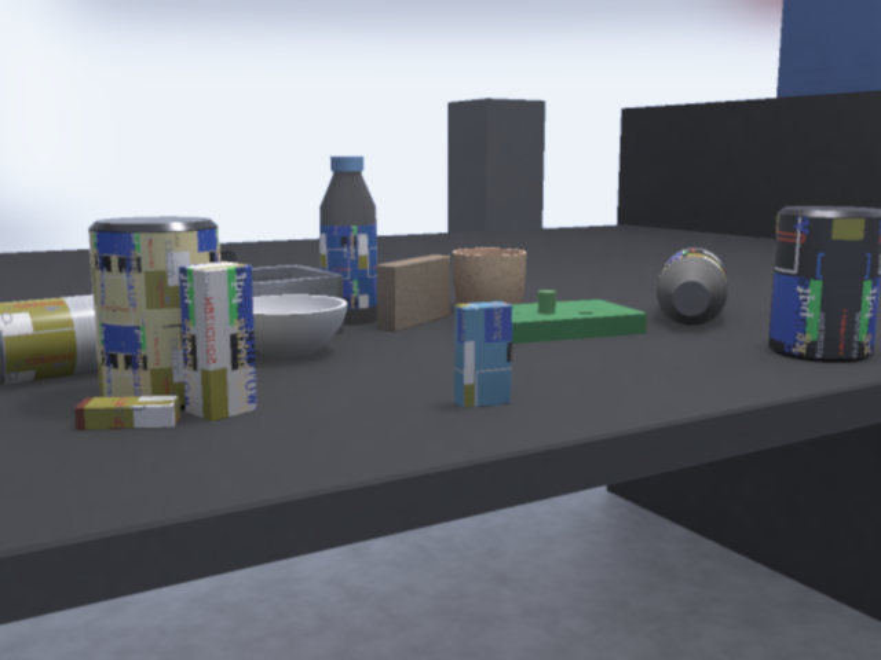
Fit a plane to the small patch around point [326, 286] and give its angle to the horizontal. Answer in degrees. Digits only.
90
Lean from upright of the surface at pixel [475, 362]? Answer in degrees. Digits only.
0
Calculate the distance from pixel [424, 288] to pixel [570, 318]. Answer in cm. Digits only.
14
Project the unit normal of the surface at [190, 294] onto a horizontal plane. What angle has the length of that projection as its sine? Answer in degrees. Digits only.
90
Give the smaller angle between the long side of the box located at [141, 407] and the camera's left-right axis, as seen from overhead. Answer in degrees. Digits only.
6
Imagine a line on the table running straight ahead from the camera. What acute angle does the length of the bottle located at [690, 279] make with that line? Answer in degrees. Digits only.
16
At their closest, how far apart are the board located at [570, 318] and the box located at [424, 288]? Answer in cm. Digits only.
4
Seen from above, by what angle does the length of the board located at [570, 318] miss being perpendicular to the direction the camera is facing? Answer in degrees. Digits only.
20
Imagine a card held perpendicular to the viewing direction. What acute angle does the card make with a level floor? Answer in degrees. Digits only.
79
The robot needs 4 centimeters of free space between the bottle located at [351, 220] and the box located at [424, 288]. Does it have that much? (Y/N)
N.
